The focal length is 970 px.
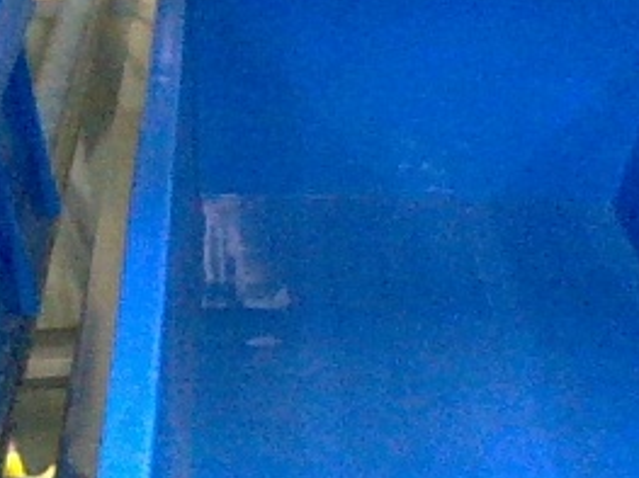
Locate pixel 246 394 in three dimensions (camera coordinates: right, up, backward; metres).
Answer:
(-0.043, -0.091, -0.563)

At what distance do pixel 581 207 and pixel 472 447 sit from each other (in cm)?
26.3

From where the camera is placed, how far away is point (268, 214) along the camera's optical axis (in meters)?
0.712

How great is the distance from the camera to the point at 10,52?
0.555 meters

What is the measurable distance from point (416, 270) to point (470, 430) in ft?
0.477

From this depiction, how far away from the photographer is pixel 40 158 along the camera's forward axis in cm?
62.5

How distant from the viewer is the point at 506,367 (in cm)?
59.5

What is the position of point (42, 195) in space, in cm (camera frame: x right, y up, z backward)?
(-18.3, 2.9, -63.5)

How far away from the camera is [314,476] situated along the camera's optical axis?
1.698 ft

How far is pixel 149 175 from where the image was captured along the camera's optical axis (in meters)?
0.443

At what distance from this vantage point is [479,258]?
2.233ft

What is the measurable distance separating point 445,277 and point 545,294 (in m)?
0.067

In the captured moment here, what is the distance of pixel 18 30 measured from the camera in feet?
1.891

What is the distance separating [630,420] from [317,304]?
8.04 inches

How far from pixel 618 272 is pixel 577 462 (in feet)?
0.594

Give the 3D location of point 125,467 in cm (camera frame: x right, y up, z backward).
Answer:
(-6.1, -7.2, -29.9)

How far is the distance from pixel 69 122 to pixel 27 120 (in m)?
0.123

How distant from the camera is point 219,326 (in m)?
0.607
